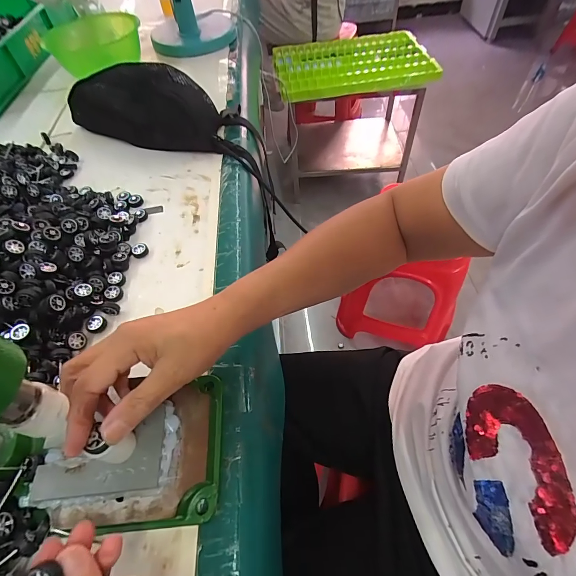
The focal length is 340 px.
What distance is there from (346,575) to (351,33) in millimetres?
1945

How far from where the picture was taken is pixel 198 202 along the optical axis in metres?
0.475

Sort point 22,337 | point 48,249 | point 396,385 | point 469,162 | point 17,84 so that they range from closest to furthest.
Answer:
1. point 469,162
2. point 22,337
3. point 48,249
4. point 396,385
5. point 17,84

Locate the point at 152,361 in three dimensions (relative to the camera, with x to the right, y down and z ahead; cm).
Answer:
(-9.9, 5.3, 24.4)

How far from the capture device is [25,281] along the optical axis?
347 mm

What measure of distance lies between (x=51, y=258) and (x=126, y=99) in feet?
0.927

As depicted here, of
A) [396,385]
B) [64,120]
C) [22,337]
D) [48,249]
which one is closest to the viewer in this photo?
[22,337]

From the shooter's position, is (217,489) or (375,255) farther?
(375,255)

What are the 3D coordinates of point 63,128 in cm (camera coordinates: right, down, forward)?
(-40.5, -28.8, 60.7)

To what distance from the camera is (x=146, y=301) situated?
0.386 m

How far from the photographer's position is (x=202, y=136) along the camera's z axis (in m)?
0.512

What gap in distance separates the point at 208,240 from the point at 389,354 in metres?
0.341

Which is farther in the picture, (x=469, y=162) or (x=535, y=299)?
(x=469, y=162)

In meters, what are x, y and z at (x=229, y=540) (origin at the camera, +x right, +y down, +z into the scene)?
(-0.045, 0.194, 0.258)

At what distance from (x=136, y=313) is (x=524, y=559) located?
38.5cm

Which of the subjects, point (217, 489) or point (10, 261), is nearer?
point (217, 489)

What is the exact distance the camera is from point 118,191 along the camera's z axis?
0.503m

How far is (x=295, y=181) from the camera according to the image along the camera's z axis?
1548 millimetres

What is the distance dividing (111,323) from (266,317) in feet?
0.633

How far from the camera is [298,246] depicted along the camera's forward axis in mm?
321

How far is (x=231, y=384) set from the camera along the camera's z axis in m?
0.326

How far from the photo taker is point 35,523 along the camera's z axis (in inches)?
10.19

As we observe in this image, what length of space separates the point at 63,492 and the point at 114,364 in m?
0.109
